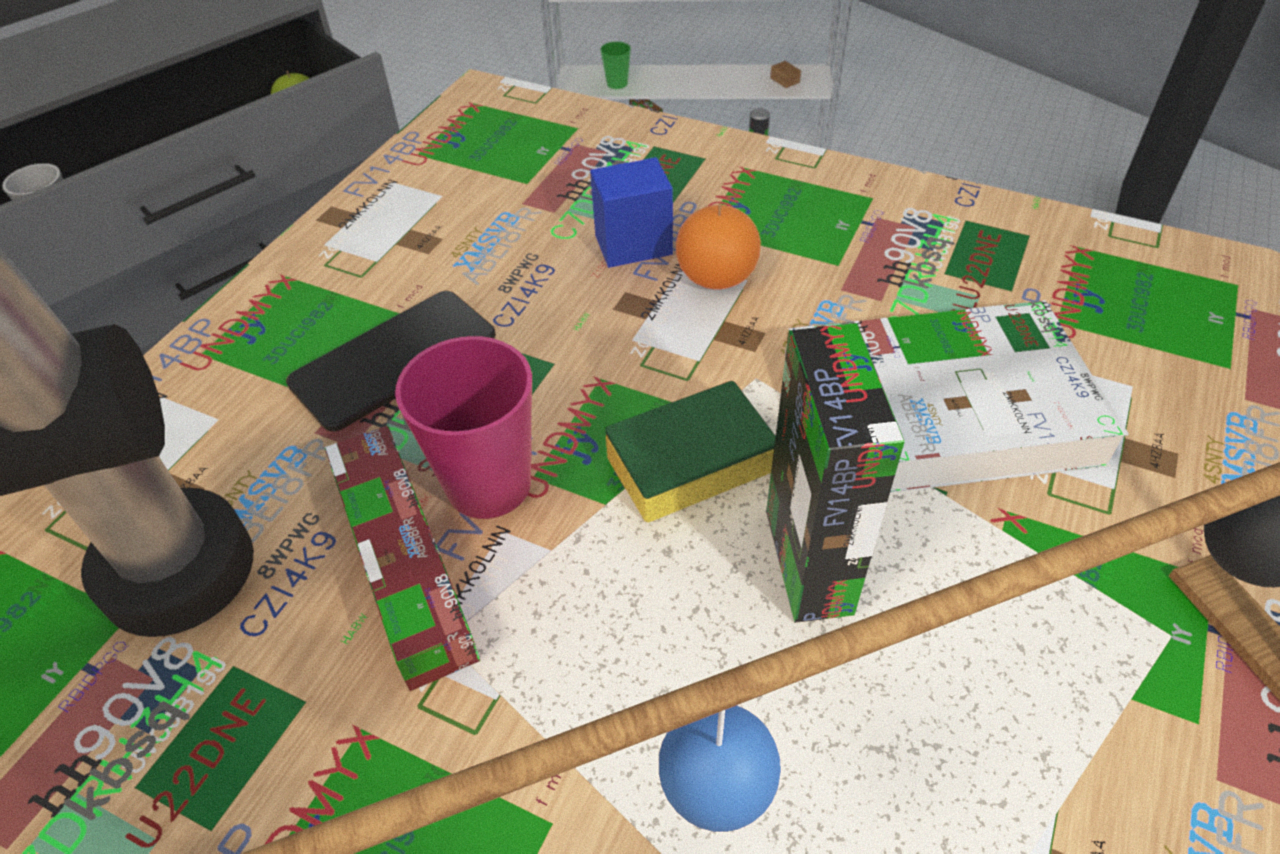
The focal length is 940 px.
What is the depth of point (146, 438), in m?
0.499
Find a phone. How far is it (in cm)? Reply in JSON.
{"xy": [380, 360], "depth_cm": 73.6}
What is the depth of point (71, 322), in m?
1.323
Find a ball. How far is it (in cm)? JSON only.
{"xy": [721, 771], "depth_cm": 28.6}
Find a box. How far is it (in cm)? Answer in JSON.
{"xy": [401, 560], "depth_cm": 57.7}
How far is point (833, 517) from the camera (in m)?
0.499
